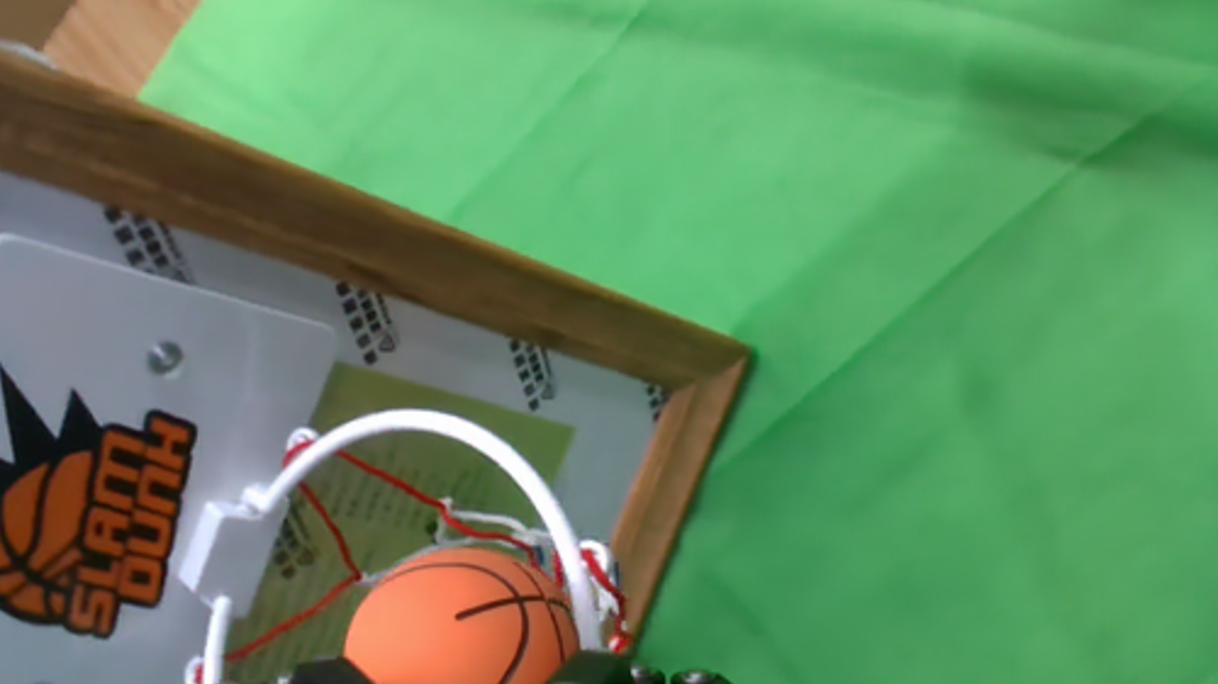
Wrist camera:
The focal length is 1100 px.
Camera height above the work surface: 50 centimeters
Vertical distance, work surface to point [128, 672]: 21 centimeters
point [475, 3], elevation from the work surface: 0 centimeters
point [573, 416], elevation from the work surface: 7 centimeters
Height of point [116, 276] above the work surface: 25 centimeters
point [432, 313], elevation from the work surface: 14 centimeters
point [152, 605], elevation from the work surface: 21 centimeters
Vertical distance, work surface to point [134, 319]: 24 centimeters
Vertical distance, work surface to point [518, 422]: 9 centimeters
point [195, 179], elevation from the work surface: 24 centimeters
